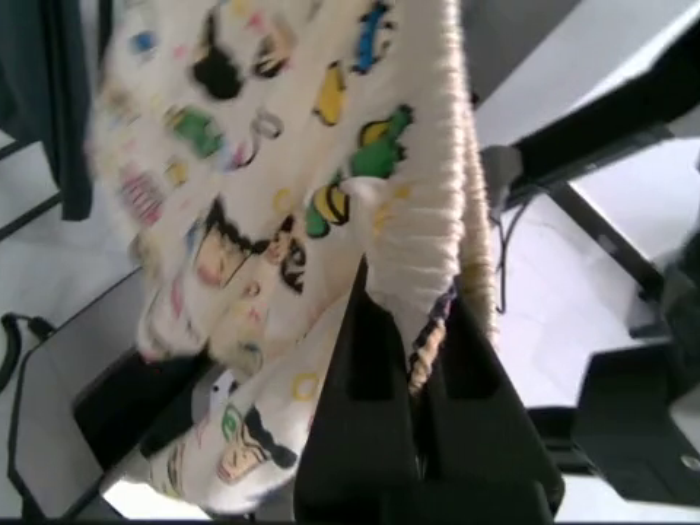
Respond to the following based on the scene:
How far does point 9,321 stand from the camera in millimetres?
886

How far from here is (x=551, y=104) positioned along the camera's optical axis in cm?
89.9

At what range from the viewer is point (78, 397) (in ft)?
2.21

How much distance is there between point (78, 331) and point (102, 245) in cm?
36.4

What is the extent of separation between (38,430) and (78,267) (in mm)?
425

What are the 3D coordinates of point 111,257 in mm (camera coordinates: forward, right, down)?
(1022, -510, -11)

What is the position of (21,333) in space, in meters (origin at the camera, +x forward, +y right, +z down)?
(0.885, -0.611, 0.132)

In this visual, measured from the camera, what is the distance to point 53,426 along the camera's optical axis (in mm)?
650

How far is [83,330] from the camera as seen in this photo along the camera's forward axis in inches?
28.12

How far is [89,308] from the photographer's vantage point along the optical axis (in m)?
0.73

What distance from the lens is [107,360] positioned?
0.71 meters

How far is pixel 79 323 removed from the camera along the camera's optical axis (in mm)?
716

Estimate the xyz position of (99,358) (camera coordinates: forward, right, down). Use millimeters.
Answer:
(708, -371, 142)

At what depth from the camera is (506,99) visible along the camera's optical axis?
923mm
